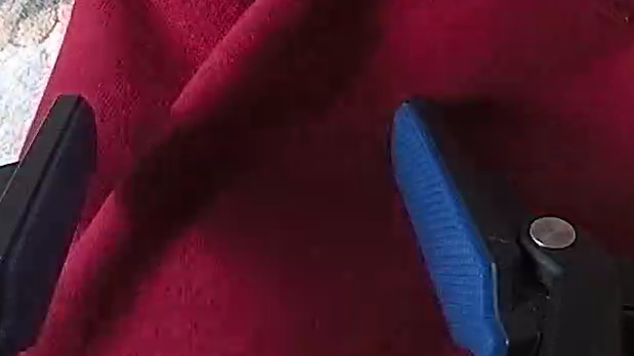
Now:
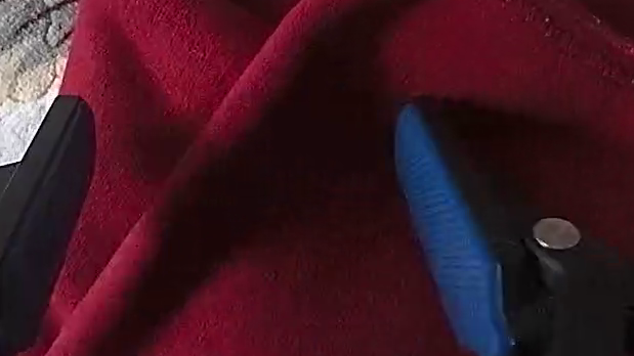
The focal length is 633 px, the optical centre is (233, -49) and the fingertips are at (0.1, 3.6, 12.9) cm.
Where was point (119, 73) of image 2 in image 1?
[124, 8]
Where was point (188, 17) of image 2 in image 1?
out of view
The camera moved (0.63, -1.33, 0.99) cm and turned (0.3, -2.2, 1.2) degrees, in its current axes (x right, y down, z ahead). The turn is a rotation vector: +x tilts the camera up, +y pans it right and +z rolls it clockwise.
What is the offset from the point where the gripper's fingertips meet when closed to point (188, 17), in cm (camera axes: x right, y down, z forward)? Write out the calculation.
Same point in image 1: out of view, so can't triangulate
Depth by eye ≈ 13.5 cm
Right of the camera = (x - centre x) * depth / focal length = (188 - 233) * 13.5 / 633 = -1.0 cm
Down from the camera = (y - centre y) * depth / focal length = (17 - (-49)) * 13.5 / 633 = 1.4 cm
Offset = (right, down, depth) - fingertips = (-1.0, 1.4, 13.5) - (0.1, 3.6, 12.9) = (-1.1, -2.2, 0.6) cm
Would the fingertips close on that exact spot? no
